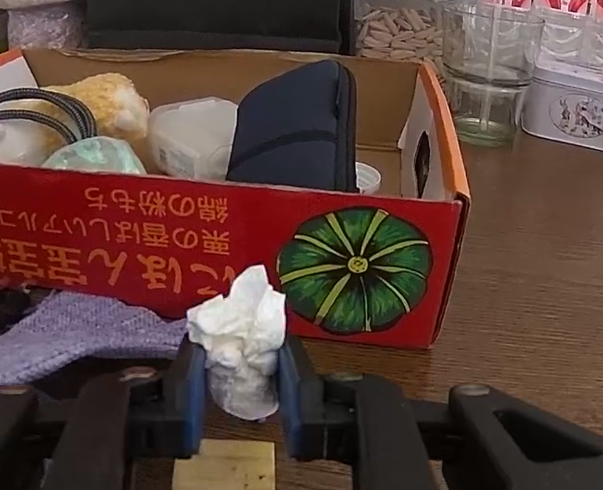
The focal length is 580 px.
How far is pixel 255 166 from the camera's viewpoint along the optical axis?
0.268 m

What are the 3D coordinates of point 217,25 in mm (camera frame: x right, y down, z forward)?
(-76, -204, 511)

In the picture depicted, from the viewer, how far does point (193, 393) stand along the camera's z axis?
0.341ft

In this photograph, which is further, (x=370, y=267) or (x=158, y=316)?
(x=158, y=316)

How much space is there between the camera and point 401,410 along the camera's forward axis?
3.45 inches

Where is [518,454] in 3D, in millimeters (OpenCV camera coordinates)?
(30, 28, 71)

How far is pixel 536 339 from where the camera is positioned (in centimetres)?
25.0

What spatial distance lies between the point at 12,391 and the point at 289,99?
0.232 metres

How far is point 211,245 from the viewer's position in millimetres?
224

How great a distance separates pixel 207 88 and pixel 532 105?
28.3cm

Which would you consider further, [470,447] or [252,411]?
[252,411]

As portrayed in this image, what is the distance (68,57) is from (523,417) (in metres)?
0.442

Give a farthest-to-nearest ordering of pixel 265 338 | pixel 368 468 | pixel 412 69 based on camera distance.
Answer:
1. pixel 412 69
2. pixel 265 338
3. pixel 368 468

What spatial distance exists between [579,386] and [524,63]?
326 mm

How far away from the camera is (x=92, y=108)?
0.325m

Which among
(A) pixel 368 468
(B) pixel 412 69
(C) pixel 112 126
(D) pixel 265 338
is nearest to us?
(A) pixel 368 468

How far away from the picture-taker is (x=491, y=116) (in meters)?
0.456

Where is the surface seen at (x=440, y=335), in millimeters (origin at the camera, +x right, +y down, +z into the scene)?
(62, 40, 252)

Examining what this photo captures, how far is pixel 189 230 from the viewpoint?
0.222 meters

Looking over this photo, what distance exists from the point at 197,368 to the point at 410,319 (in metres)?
0.131

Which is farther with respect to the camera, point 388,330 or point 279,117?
point 279,117

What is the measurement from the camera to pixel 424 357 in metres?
0.238

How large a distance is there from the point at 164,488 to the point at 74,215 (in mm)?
116
